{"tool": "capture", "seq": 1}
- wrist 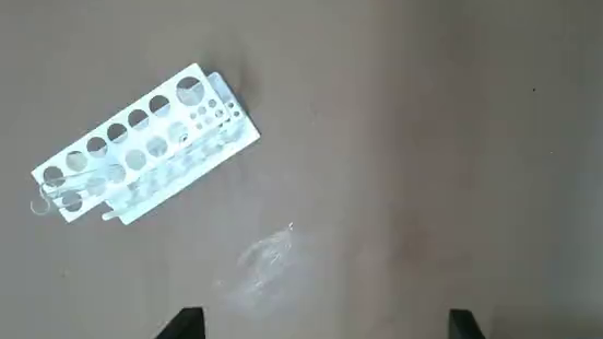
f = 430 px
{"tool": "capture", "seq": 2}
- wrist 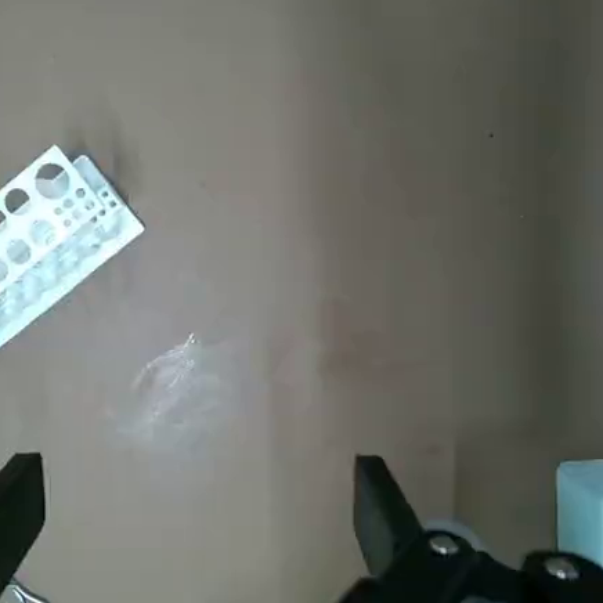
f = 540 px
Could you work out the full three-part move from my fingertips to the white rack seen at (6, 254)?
0.200 meters to the left, 0.041 meters up, 0.332 meters forward

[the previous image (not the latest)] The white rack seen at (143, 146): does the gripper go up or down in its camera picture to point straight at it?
up

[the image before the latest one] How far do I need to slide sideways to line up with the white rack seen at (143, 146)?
0.225 meters to the left

